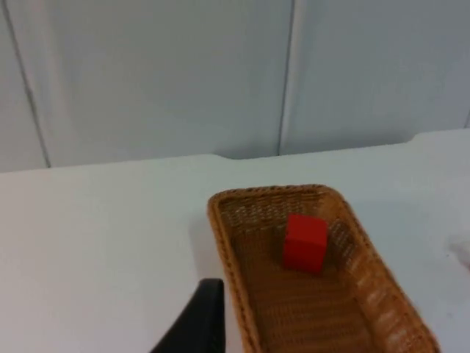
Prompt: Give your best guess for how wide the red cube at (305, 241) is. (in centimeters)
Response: About 5.0 cm.

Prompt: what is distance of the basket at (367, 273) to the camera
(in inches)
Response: About 21.1 in.

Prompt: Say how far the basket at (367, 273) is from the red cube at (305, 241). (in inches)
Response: About 3.2 in.

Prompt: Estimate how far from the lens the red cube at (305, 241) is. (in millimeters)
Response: About 540 mm.

